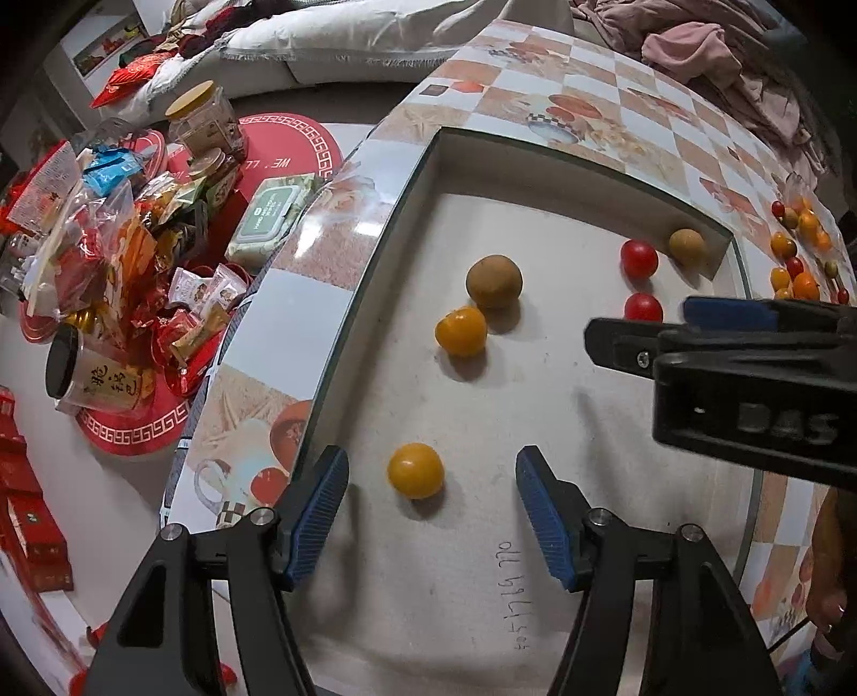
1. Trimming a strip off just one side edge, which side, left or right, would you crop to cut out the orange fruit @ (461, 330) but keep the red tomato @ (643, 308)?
Left
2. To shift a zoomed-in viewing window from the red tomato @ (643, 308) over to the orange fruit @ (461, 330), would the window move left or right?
Left
